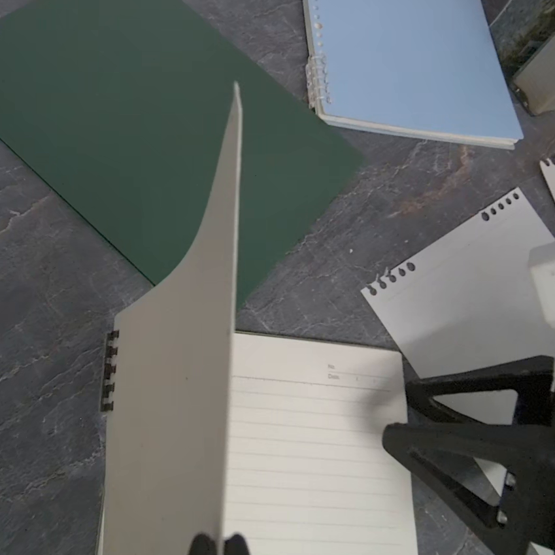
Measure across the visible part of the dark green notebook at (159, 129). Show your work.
True size ≈ 26.3 cm
Endpoints: (25, 6), (289, 249)
Apparent size = √((289 - 25)² + (249 - 6)²) = 359 px
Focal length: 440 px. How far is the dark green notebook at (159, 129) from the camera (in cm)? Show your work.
Depth = focal length × true size / apparent size = 440 × 26.3 / 359 = 32.2 cm
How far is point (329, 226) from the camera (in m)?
0.32
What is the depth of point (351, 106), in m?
0.35
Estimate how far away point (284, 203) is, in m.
0.32
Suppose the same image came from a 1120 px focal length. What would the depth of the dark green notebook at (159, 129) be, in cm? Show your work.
Depth = focal length × true size / apparent size = 1120 × 26.3 / 359 = 82.1 cm
